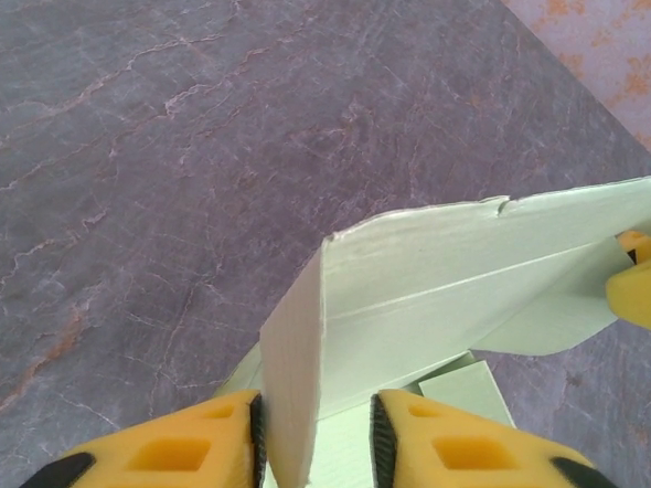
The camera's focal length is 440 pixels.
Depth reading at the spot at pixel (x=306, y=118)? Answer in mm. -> I'd estimate 321 millimetres.
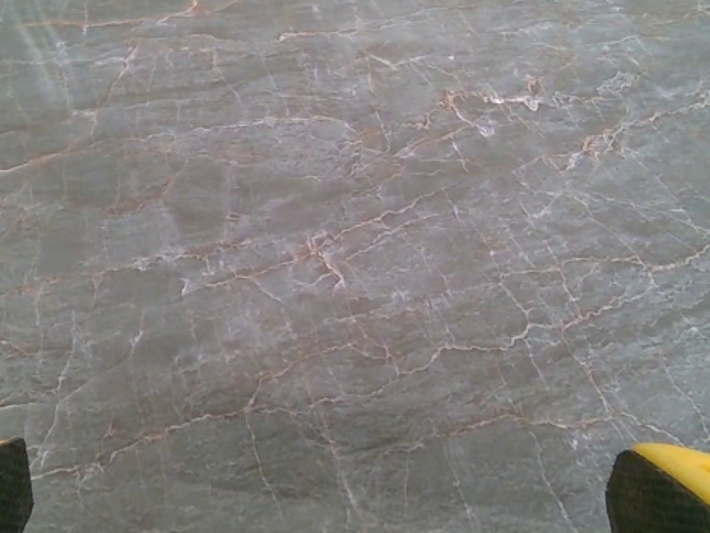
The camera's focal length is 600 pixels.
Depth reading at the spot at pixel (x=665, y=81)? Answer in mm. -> I'd estimate 248 millimetres.
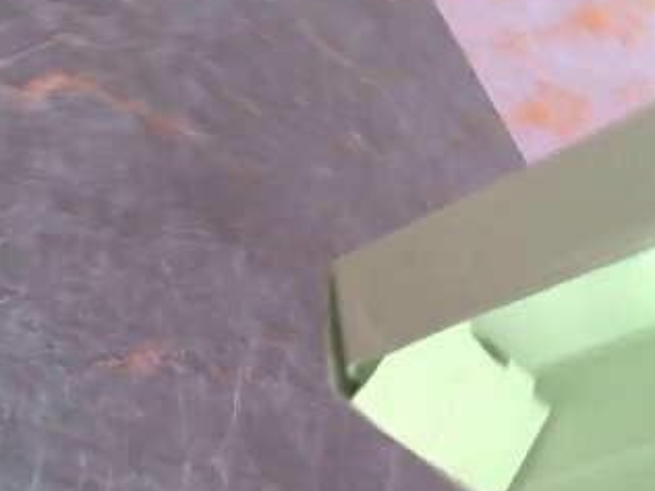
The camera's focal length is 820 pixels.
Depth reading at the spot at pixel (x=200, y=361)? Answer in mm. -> I'd estimate 349 millimetres.
